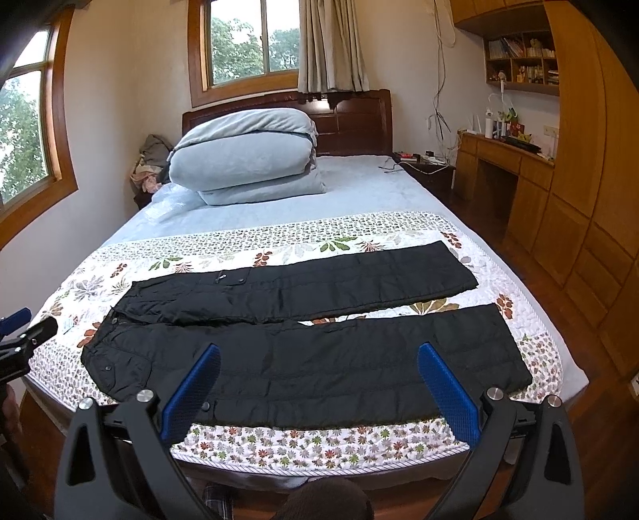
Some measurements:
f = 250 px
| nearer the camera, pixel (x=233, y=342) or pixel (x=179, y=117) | pixel (x=233, y=342) |
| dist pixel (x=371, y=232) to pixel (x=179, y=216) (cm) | 94.0 |
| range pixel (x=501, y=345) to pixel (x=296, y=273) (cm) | 48.4 |
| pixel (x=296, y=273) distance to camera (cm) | 60.6 |
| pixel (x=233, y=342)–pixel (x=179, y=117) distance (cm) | 228.4 |
